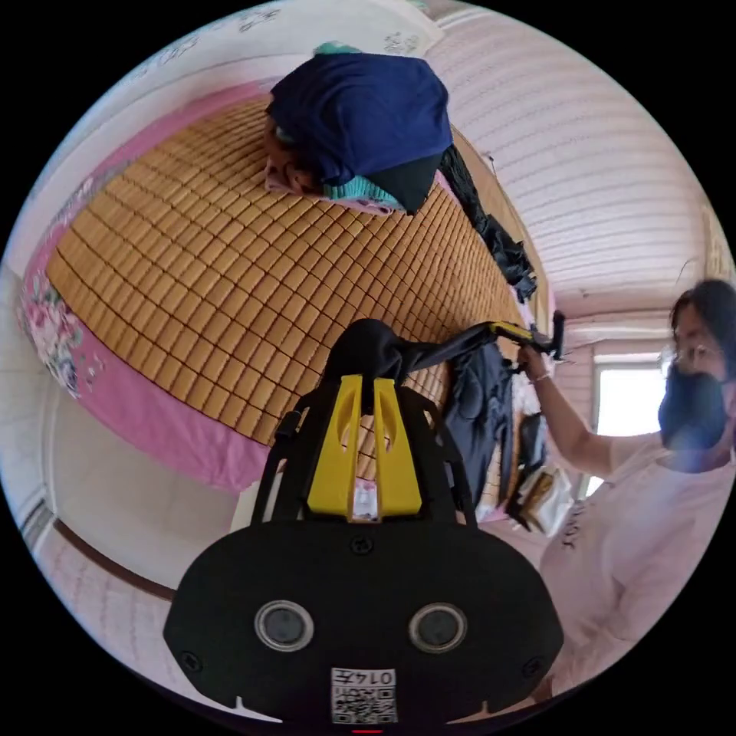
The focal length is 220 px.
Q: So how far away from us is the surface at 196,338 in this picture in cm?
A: 21.0
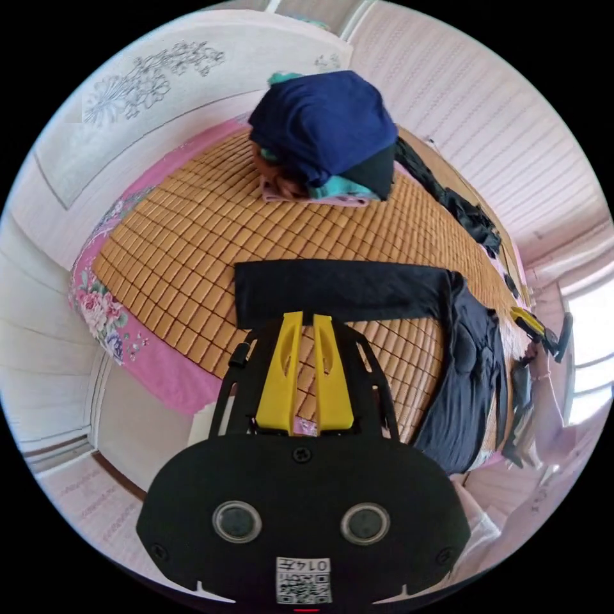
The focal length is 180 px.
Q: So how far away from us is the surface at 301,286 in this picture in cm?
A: 29.9
